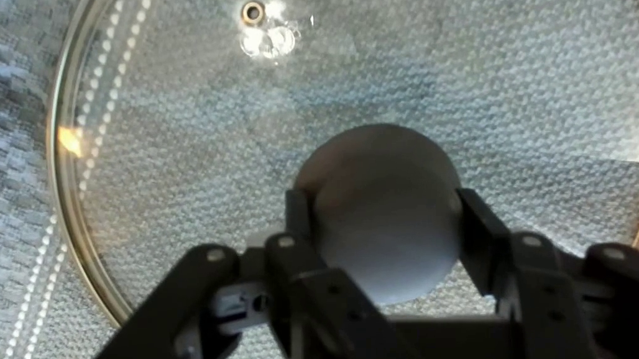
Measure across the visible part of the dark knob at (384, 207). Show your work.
Real size ≈ 6.2 cm
Opposite edges: (357, 127), (415, 298)
Apparent size = √((415 - 357)² + (298 - 127)²) = 181 px
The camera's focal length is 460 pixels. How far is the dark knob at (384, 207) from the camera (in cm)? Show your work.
Depth = focal length × real size / apparent size = 460 × 6.2 / 181 = 15.8 cm
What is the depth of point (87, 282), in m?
0.211
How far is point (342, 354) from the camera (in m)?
0.079
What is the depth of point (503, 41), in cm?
18.0
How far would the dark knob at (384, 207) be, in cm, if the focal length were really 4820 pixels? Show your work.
Depth = focal length × real size / apparent size = 4820 × 6.2 / 181 = 165.1 cm
